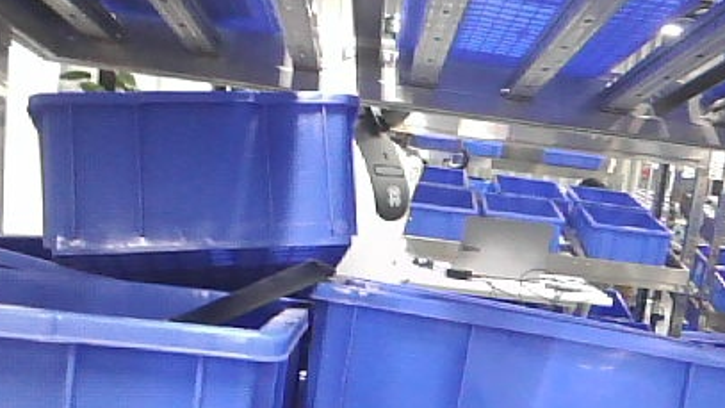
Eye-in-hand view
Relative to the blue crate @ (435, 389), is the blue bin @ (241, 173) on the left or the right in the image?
left
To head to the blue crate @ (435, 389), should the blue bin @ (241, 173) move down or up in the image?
down
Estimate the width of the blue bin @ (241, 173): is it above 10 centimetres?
yes
